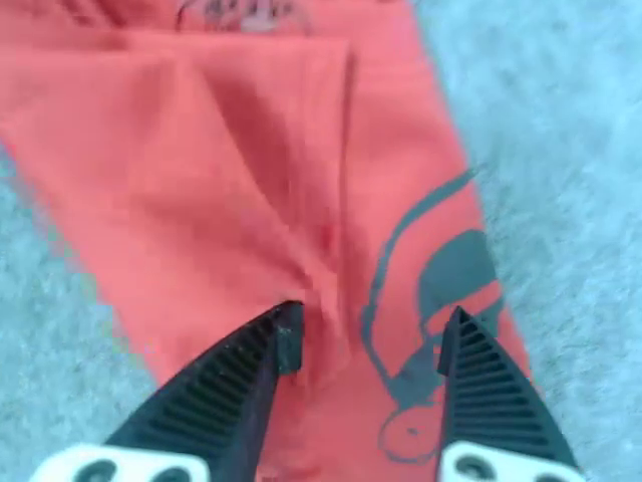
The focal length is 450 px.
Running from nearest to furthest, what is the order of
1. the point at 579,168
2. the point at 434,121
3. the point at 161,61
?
the point at 161,61 < the point at 434,121 < the point at 579,168

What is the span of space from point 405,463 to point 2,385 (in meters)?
0.140

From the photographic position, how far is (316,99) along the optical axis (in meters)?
0.135

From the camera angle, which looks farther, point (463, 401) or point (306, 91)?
point (306, 91)

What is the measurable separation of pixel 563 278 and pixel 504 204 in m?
0.041

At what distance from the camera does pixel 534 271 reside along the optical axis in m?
0.174

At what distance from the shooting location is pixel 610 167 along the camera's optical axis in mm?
170

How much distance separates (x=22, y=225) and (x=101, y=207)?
0.098 feet

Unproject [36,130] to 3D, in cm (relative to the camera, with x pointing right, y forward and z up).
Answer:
(-8.0, 12.4, 3.0)

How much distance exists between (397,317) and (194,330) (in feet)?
0.215

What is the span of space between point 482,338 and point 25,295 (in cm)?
13.6

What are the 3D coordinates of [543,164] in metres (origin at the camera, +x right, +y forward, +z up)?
(0.077, 0.165, 0.028)

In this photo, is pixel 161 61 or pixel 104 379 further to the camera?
pixel 104 379

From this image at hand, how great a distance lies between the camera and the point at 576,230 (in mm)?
173

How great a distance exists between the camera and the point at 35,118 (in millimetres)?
123

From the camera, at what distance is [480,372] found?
0.100 meters

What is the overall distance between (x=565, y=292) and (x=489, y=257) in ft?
0.156

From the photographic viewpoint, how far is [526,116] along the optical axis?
0.159 m

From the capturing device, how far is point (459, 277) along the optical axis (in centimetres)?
15.3

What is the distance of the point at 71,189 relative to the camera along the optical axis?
0.127 meters

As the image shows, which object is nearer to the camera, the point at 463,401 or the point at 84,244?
the point at 463,401

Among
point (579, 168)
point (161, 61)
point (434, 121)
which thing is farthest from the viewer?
point (579, 168)

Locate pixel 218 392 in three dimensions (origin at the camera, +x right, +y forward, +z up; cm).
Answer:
(-2.3, 9.4, -3.1)
